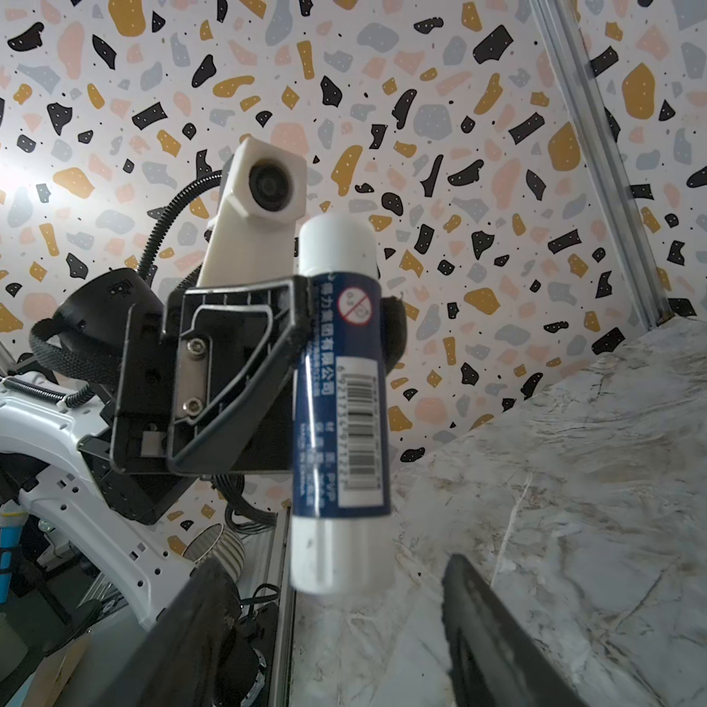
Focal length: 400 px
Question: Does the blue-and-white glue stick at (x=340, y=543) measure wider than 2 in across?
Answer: No.

